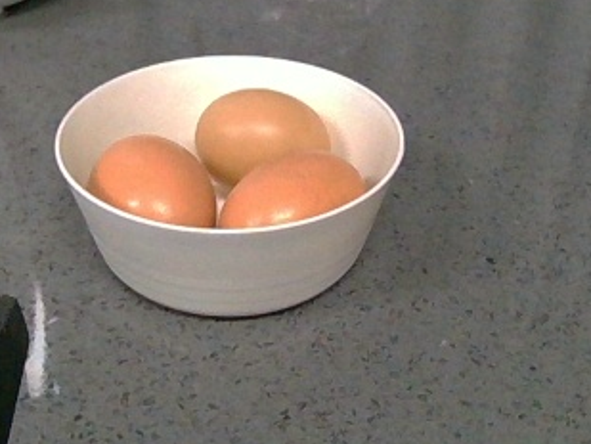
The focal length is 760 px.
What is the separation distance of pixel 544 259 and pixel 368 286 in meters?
0.067

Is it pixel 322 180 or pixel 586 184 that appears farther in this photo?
pixel 586 184

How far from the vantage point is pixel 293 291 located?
0.245 metres

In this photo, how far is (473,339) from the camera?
0.819ft

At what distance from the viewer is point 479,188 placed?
1.052 ft

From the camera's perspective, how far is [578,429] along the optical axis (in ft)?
0.733

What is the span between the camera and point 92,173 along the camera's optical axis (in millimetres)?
256

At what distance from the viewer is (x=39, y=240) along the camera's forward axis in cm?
28.2

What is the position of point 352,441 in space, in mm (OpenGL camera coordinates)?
(16, -60, -217)

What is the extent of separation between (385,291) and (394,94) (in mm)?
153

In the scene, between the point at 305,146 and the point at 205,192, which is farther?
the point at 305,146

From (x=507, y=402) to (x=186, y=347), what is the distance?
3.84 inches

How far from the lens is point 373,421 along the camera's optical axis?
0.223 meters

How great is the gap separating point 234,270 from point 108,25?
27.7 centimetres

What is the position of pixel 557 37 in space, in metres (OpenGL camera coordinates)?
(0.158, 0.112, -0.458)

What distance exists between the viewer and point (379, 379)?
235 mm

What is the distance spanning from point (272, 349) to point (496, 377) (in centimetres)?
6.8

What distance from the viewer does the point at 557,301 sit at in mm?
265

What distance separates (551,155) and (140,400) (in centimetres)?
21.4

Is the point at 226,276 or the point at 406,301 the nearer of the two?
the point at 226,276

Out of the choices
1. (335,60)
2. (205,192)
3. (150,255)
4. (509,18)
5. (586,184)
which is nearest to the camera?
(150,255)

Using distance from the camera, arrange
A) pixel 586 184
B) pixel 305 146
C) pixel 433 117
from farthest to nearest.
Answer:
pixel 433 117 > pixel 586 184 > pixel 305 146

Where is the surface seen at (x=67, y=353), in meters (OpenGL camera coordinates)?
(-0.071, -0.041, -0.238)
